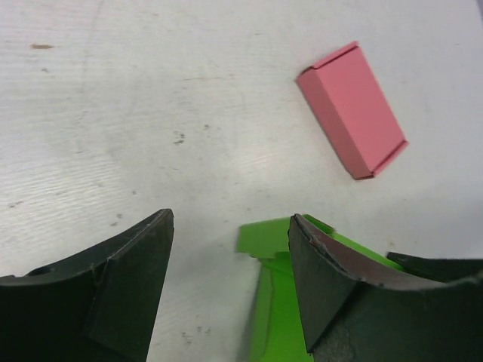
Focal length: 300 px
The green card is on the left or the right of the end effector? Tell me briefly.
=> The green card? right.
how far till the fingertips are even with the pink box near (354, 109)
Give it in inches. Tell me briefly.
=> Close to 6.7 inches.
how much do we shift the wrist sideways to center the fingers on the pink box
Give it in inches. Tell me briefly.
=> Approximately 4.7 inches right.
